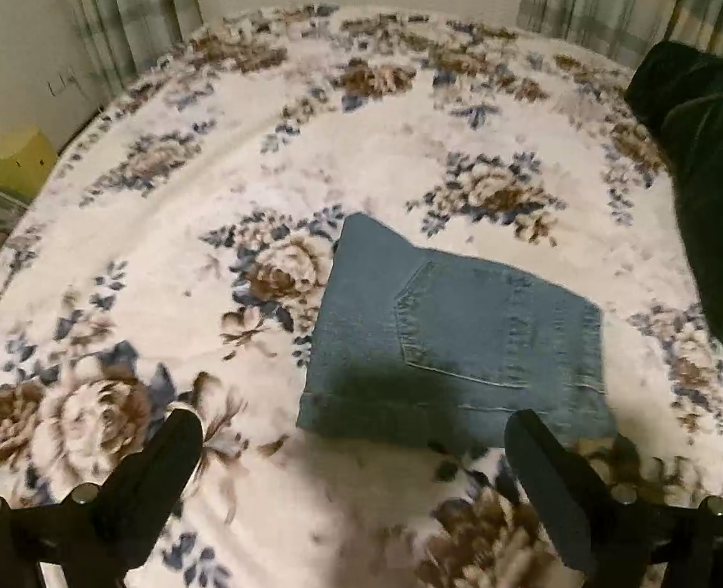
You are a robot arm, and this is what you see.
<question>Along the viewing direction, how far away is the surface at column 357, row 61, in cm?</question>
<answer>72.9</answer>
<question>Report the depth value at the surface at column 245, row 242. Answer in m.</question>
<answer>0.457</answer>
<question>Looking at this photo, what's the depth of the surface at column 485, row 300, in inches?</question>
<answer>15.7</answer>
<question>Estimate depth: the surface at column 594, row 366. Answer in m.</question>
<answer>0.359</answer>
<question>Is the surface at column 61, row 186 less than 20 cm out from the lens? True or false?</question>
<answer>False</answer>
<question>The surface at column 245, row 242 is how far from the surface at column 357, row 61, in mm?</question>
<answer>538</answer>
